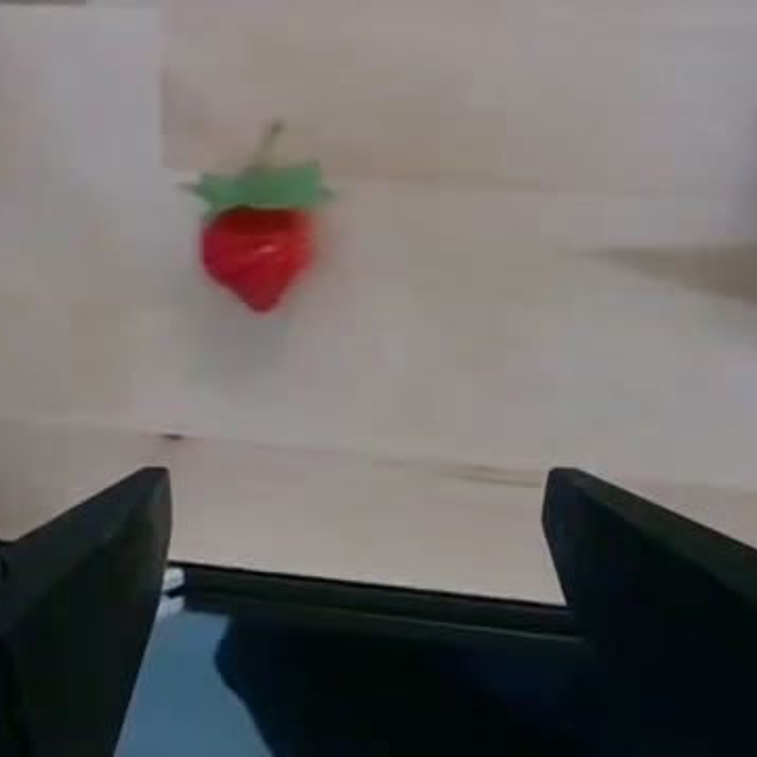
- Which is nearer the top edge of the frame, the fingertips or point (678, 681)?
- The fingertips are closer to the top edge than point (678, 681).
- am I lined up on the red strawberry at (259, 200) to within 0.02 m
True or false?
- false
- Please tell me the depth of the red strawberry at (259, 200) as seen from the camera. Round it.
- 0.19 m, roughly.
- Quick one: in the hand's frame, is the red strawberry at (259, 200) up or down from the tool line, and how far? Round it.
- The gripper should go 0.04 m up.
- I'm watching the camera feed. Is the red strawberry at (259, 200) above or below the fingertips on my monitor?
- The red strawberry at (259, 200) appears above the fingertips in the photo.
